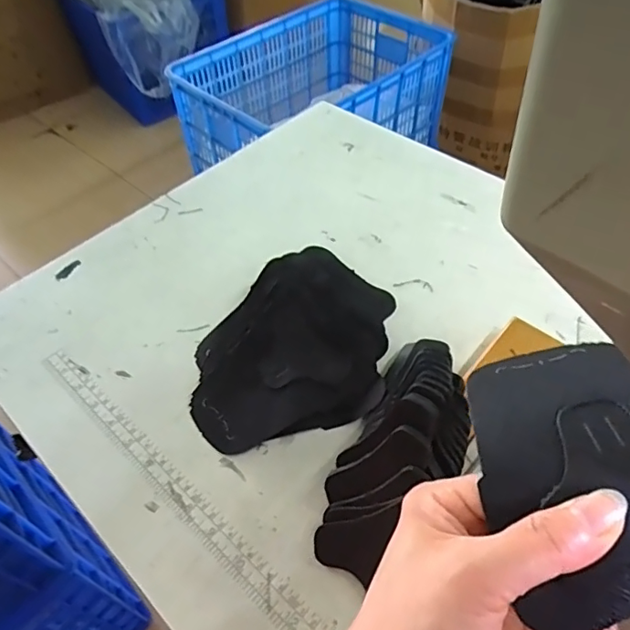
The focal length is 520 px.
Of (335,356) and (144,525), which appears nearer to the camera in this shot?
(144,525)

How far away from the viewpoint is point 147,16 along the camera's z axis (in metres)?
1.771

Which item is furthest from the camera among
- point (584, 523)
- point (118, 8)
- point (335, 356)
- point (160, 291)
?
point (118, 8)

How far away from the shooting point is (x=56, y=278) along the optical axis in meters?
0.541

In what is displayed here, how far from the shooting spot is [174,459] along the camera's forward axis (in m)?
0.413

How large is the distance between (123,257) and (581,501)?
49.1 centimetres

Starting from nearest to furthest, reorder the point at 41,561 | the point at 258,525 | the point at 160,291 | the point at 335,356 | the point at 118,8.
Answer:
the point at 258,525 → the point at 335,356 → the point at 160,291 → the point at 41,561 → the point at 118,8

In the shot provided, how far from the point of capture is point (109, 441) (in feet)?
1.392

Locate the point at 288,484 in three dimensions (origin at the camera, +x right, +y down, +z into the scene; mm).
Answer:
(-20, 129, 397)

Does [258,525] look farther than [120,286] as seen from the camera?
No

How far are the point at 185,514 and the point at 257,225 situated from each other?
0.315 m

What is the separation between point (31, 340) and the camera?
0.496 meters

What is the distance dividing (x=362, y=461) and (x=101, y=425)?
220mm

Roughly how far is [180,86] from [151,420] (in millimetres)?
942

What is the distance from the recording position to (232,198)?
0.605 meters

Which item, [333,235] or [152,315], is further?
[333,235]

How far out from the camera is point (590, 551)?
18.6 centimetres

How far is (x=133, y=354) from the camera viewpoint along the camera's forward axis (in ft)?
1.557

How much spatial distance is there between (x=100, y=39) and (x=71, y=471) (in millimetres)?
1975

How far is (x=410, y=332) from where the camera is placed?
477 mm

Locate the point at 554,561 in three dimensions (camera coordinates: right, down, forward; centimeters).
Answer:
(8.5, 8.7, 18.5)

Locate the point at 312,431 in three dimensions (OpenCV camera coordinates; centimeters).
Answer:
(-0.2, 9.4, 42.1)

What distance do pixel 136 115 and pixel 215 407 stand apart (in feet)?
6.592
